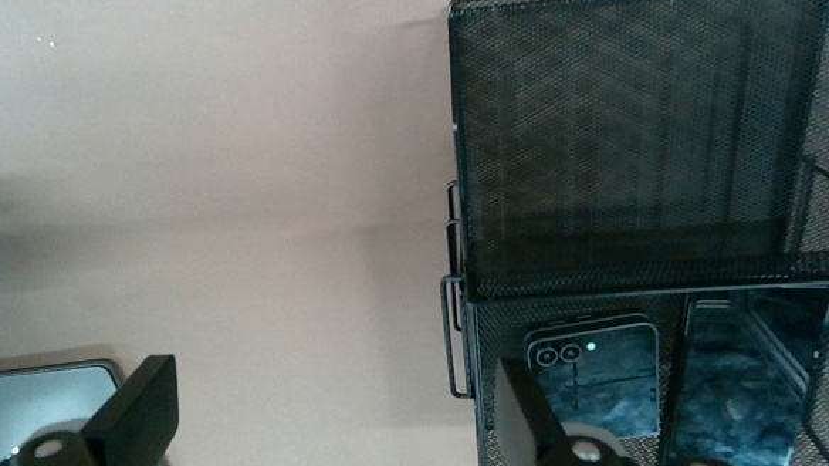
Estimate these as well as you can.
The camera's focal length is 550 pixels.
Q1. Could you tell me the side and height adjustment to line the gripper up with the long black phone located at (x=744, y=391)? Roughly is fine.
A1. Getting the TCP in line with the long black phone located at (x=744, y=391) takes 22 centimeters to the right and 8 centimeters down.

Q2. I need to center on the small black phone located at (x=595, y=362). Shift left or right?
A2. Relative to my fingers, the small black phone located at (x=595, y=362) is on my right.

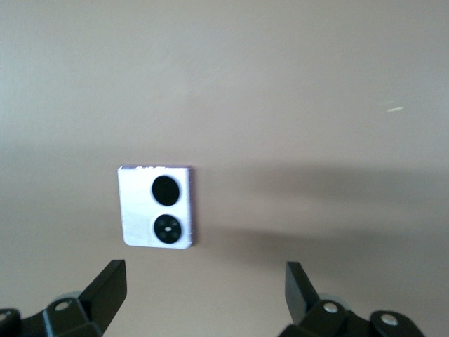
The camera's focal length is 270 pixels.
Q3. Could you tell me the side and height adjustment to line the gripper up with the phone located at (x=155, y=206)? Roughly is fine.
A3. Getting the TCP in line with the phone located at (x=155, y=206) takes 6 centimeters to the left and 1 centimeter up.

